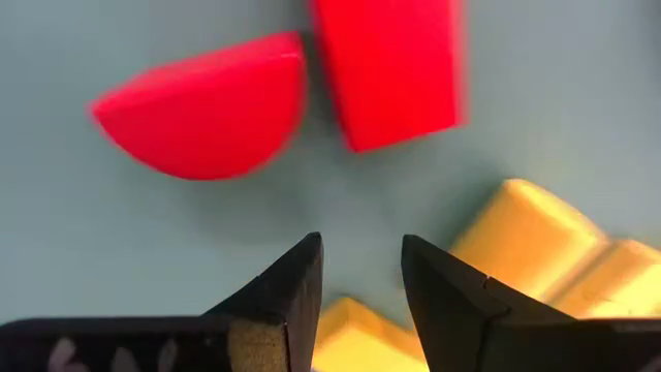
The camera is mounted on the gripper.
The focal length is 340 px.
1. To make the yellow block at (531, 243)'s bounding box enclose the red block at (390, 39) as well, do you extend it on the left or right side? Answer in JSON.
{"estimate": "left"}
2. Which way, leftward or rightward in the camera's view, must the red block at (390, 39) be slid to knock into the yellow block at (531, 243)? Answer in JSON.
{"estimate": "rightward"}
